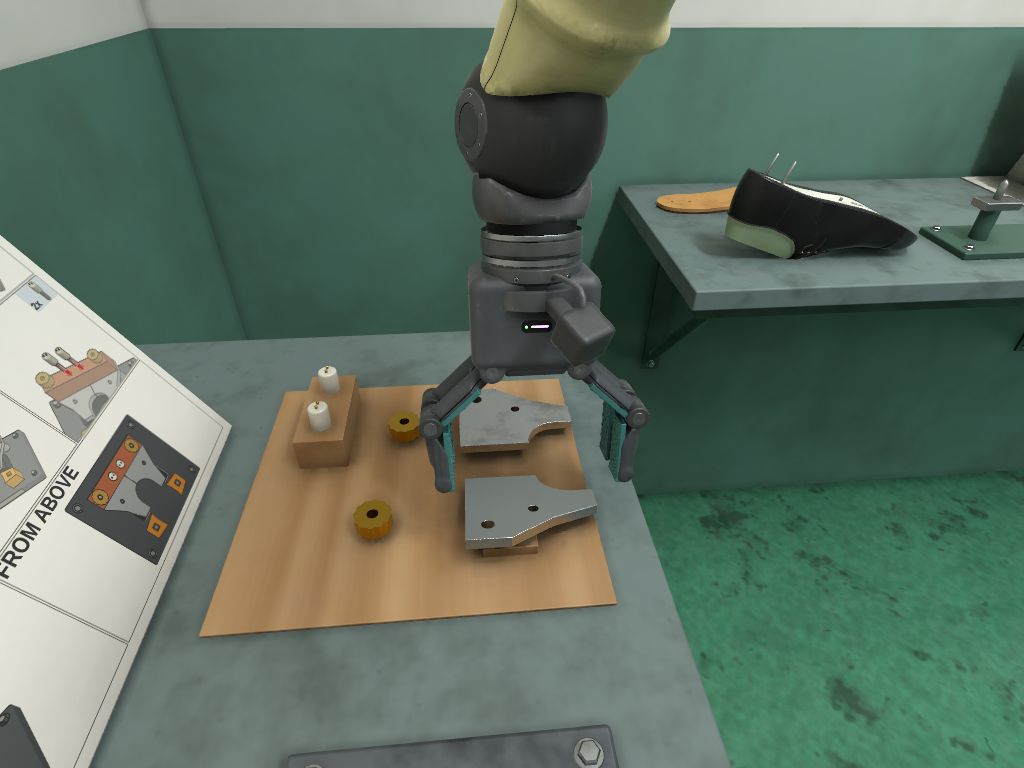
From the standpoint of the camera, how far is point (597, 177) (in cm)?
107.7

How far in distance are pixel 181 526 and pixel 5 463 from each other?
0.388 feet

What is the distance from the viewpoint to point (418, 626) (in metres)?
0.38

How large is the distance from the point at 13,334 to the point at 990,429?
2.02 meters

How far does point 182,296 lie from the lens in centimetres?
94.3

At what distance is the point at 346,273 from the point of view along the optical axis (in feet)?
3.75

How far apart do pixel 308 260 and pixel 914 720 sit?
4.837ft

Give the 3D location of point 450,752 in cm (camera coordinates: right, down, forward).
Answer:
(-3.2, 19.0, 30.3)

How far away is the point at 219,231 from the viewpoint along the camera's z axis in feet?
3.52

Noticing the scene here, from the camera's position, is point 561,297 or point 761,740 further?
point 761,740

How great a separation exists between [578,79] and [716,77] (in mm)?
862

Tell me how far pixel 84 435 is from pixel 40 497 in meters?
0.06

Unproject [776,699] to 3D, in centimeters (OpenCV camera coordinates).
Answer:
(52.9, 63.1, 117.3)

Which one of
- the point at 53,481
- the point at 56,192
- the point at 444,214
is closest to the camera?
the point at 53,481

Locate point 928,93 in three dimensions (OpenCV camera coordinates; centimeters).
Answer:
(73.9, -51.6, 104.1)

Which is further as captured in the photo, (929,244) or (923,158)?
(923,158)

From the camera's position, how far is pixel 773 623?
1.30 m

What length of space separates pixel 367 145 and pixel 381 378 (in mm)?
587

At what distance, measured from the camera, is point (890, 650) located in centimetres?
125.7

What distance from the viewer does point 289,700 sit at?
342mm

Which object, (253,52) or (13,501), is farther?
(253,52)

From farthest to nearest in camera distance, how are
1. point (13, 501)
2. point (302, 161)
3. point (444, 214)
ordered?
point (444, 214) > point (302, 161) > point (13, 501)

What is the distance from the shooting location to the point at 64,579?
0.34 m
